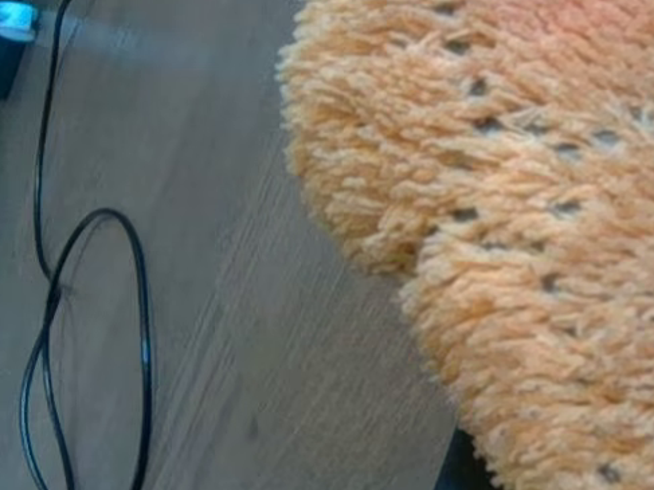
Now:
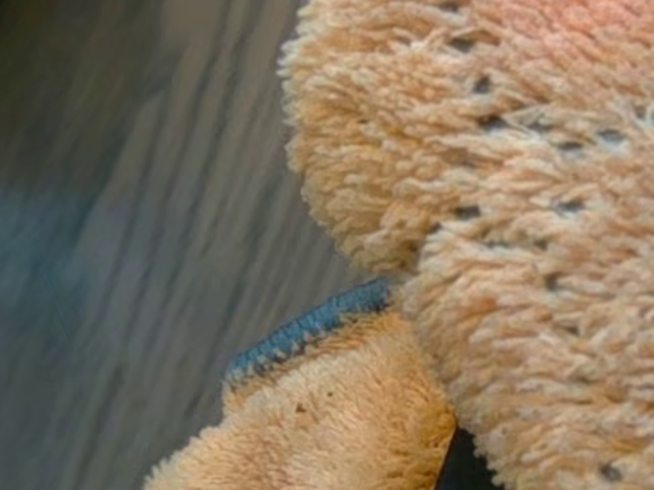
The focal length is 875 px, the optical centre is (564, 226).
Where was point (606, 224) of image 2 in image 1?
moved
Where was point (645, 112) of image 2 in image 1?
moved
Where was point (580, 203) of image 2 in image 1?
moved
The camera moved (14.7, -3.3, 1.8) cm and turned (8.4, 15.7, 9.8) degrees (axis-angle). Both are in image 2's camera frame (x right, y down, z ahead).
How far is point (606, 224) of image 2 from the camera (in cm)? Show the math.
Same point in image 1: it moved, so can't triangulate
Estimated depth ~ 7.1 cm
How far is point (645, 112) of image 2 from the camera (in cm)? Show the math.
Same point in image 1: it moved, so can't triangulate
Estimated depth ~ 7.3 cm
